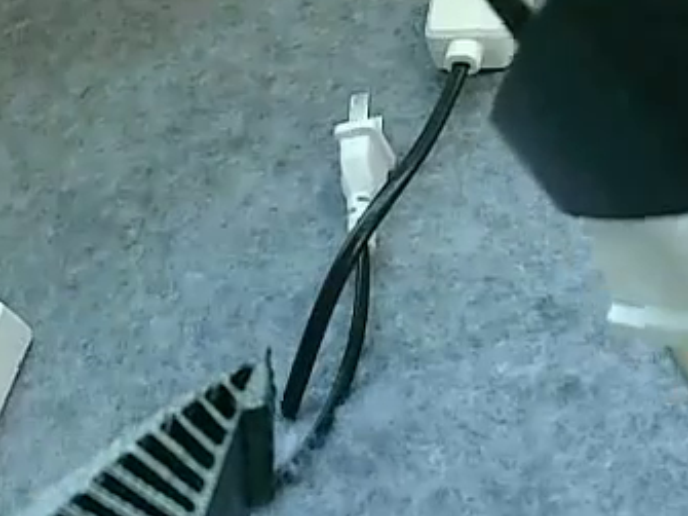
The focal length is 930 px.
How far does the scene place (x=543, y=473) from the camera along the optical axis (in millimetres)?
223

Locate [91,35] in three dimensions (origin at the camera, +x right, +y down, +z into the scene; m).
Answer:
(-0.107, -0.094, 0.387)

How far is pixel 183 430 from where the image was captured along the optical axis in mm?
111

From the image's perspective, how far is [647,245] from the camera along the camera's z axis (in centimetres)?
11.0

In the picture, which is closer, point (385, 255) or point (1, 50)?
point (385, 255)

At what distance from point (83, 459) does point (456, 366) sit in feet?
0.363

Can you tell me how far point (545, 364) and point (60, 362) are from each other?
0.149 metres

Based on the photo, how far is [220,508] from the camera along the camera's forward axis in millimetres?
110

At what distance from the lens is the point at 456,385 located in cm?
24.3

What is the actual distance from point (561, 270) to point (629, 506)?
6.6 centimetres

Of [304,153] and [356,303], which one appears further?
[304,153]

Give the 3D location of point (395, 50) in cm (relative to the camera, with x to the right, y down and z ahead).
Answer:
(1.8, -7.2, 32.3)

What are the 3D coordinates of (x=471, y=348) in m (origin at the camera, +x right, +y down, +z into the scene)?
(0.034, 0.024, 0.247)

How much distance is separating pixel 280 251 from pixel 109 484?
0.619 feet

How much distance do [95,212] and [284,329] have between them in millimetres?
96

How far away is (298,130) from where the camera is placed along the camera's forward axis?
1.031ft

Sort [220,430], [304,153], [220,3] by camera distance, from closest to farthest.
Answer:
[220,430], [304,153], [220,3]

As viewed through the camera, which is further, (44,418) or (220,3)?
(220,3)

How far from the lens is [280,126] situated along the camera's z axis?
31.8 centimetres

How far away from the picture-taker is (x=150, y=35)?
0.373 metres

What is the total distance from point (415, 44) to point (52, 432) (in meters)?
0.175

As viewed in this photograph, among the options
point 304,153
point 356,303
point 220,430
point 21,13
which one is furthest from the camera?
point 21,13

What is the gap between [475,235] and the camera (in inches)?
10.55
